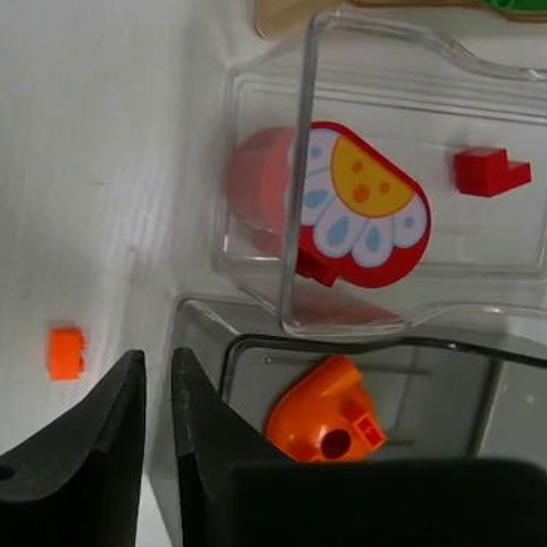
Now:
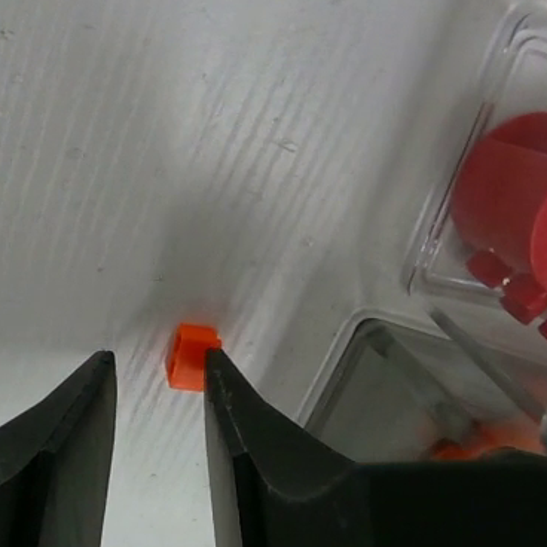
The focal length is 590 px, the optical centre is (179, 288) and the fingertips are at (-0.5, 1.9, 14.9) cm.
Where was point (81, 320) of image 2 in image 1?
out of view
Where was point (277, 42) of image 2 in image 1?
[72, 113]
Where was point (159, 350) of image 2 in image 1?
[35, 351]
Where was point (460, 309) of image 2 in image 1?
[258, 279]
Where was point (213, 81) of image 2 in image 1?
[34, 147]
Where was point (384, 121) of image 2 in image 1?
[163, 153]
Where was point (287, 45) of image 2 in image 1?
[80, 114]
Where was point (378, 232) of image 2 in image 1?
[184, 233]
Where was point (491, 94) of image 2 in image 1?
[231, 122]
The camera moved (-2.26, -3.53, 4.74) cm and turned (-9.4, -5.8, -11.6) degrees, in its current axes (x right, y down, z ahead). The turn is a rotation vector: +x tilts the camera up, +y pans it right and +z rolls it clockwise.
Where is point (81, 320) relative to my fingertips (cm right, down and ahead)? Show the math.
In image 1: out of view, so can't triangulate
Estimated depth ≈ 15.2 cm
Right of the camera = (x − centre x) × depth ÷ focal length = (81 − 179) × 15.2 ÷ 590 = -2.5 cm
Down from the camera = (y − centre y) × depth ÷ focal length = (320 − 288) × 15.2 ÷ 590 = 0.8 cm
Offset = (right, down, depth) − fingertips = (-2.5, 0.8, 15.2) − (-0.5, 1.9, 14.9) = (-2.0, -1.1, 0.3) cm
Between the fingers? maybe
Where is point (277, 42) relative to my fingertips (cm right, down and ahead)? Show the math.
In image 1: (72, 113)
Lens distortion: small
Without the rotation = (72, 113) rotated by (9.4, 5.8, 11.6) degrees = (177, -9)
Shift in x = 177 − 277 = -100 px
Pixels from centre = 177 − 179 = -2 px
Depth = (focal length × move right − pixels from centre × move ahead) ÷ shift = (590 × (-2.26) − (-2) × 4.74) ÷ (-100) = (-1333.4 − (-9.48)) ÷ (-100) = -1323.92 ÷ (-100) = 13.2 cm
Right of the camera = (x − centre x) × depth ÷ focal length = (277 − 179) × 13.2 ÷ 590 = 2.2 cm
Down from the camera = (y − centre y) × depth ÷ focal length = (42 − 288) × 13.2 ÷ 590 = -5.5 cm
Offset = (right, down, depth) − fingertips = (2.2, -5.5, 13.2) − (-0.5, 1.9, 14.9) = (2.7, -7.4, -1.7) cm
Between the fingers? no
